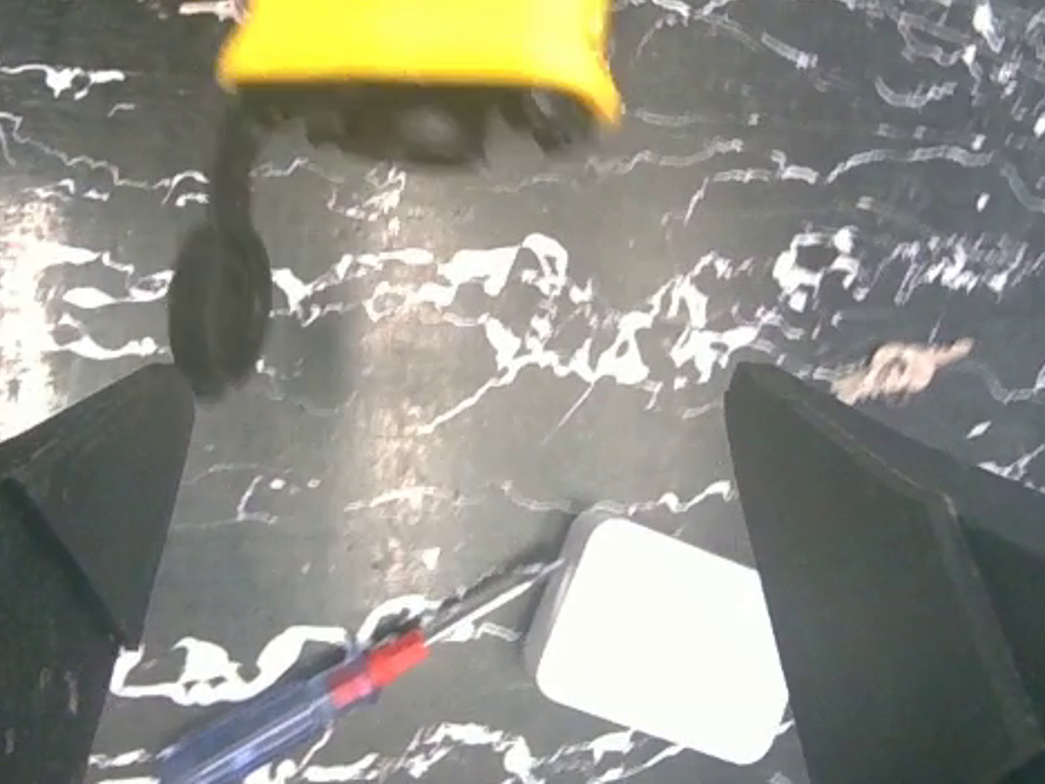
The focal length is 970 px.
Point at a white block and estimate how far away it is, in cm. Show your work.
Position in the image: (648, 648)
Edges: (634, 728), (704, 551)
Apparent size = √((704 - 634)² + (728 - 551)²) = 190 px
True size ≈ 7.1 cm
Distance = focal length × true size / apparent size = 970 × 7.1 / 190 = 36.2 cm
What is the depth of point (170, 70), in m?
0.355
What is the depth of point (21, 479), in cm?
9.4
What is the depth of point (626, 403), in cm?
39.3
